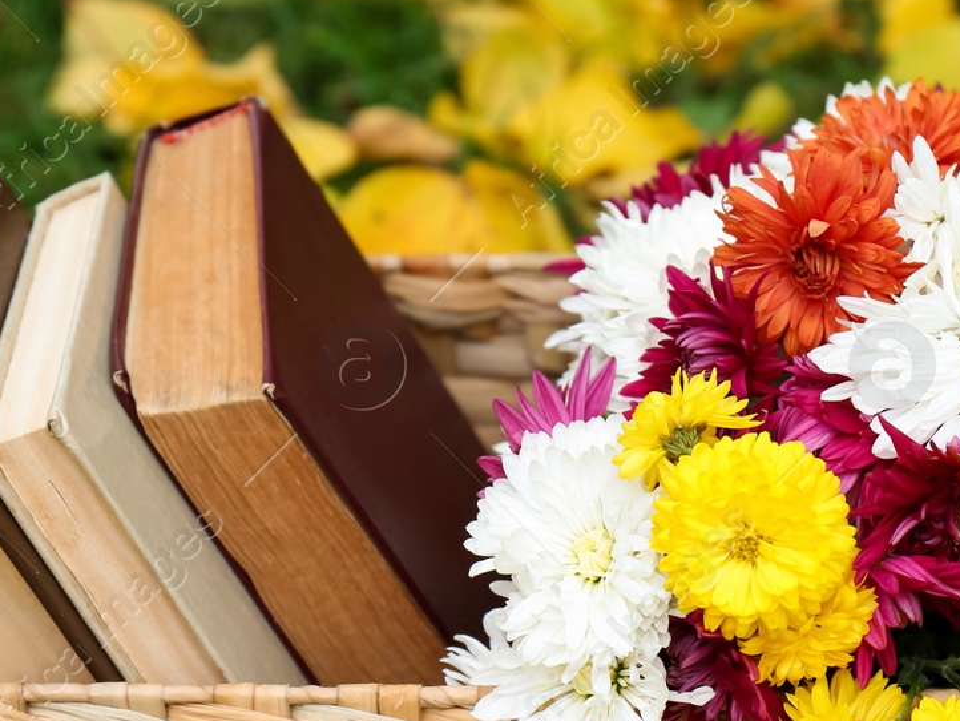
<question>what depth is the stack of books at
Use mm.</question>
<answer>704 mm</answer>
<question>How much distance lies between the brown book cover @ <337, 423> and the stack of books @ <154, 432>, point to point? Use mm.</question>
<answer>51 mm</answer>
